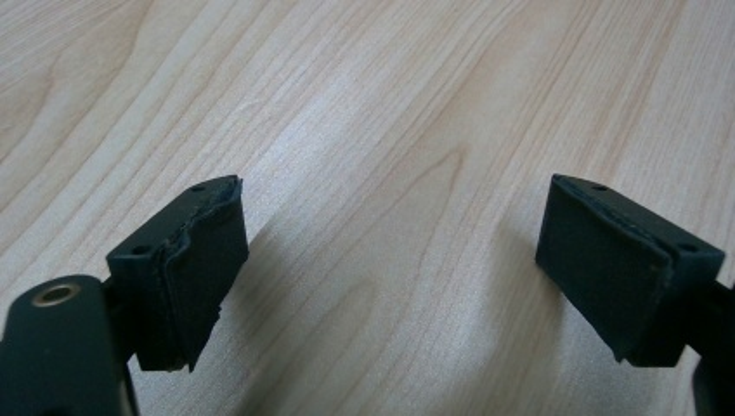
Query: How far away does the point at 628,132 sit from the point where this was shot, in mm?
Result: 118 mm
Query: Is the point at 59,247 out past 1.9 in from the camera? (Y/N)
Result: Y
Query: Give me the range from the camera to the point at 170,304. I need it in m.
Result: 0.062 m
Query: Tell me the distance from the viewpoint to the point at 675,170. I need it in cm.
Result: 11.2 cm
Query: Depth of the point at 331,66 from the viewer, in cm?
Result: 12.8 cm
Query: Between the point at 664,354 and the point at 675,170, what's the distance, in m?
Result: 0.075 m
